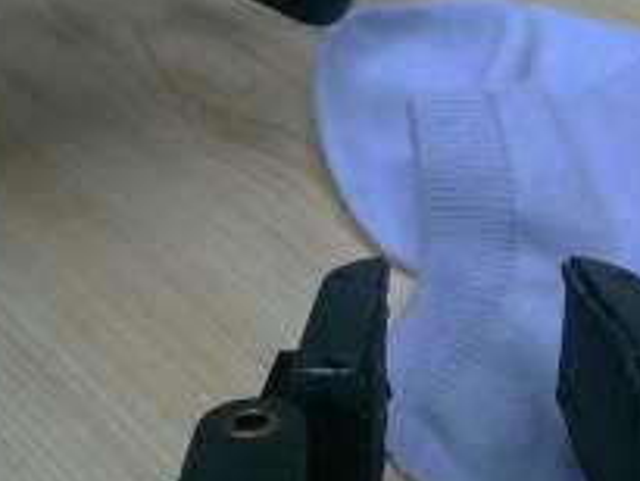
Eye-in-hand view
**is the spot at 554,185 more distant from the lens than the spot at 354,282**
yes

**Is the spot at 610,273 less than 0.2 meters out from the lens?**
yes

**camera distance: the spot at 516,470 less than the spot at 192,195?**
yes

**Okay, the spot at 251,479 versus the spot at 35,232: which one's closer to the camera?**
spot at 251,479

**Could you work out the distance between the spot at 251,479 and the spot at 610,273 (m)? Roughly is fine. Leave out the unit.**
0.05

